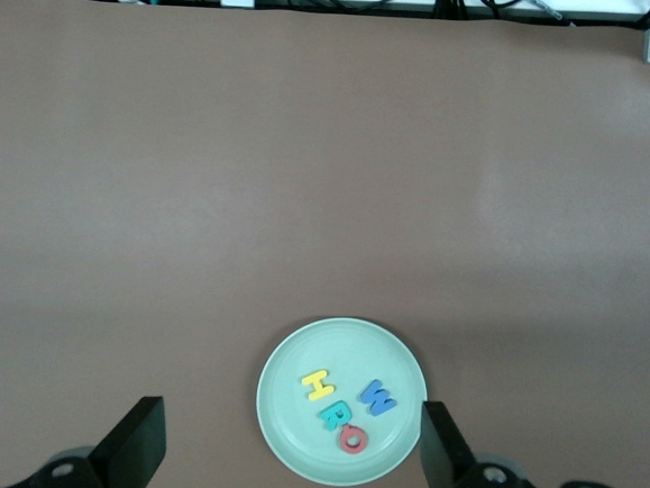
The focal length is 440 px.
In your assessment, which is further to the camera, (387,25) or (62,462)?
(387,25)

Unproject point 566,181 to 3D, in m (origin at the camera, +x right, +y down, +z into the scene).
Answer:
(0.289, -0.074, 0.523)

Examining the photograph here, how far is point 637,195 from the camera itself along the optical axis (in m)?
0.52

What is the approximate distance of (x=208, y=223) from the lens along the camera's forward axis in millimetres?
526

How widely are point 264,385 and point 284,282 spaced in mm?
123

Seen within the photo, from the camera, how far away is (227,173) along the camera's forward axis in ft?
1.73

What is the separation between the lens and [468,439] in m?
0.52

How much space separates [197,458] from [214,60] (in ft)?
1.59

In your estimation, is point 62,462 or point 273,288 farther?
point 273,288

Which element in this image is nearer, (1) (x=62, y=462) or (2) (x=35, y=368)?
(1) (x=62, y=462)

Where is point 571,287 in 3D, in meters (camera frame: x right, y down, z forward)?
(0.298, 0.052, 0.523)

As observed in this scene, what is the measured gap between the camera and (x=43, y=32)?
1.729 ft

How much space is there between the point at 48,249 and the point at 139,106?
0.21 meters

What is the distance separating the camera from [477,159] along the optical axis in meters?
0.52

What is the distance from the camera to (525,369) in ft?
1.72

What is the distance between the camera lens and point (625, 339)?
52.3 cm

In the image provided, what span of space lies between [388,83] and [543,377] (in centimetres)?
40.1

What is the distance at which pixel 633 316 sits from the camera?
1.716 feet

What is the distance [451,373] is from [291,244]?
0.25m

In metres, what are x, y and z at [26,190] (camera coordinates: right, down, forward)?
(-0.366, -0.065, 0.527)

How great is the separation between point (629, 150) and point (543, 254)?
0.526ft
